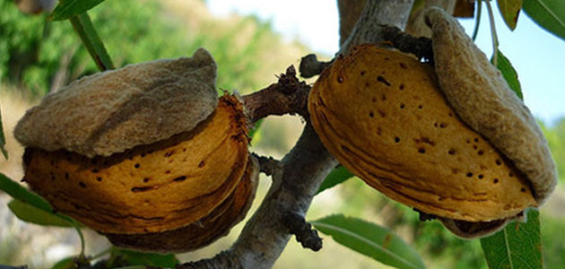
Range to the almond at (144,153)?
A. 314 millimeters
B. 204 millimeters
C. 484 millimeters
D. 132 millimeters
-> D
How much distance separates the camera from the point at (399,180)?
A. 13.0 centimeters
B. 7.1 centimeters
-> A
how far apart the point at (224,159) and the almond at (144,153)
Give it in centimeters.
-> 1.3 centimeters
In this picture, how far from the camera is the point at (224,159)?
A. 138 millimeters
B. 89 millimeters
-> A
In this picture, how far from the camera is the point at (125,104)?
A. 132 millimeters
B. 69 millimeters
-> A
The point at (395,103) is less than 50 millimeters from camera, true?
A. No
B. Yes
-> A
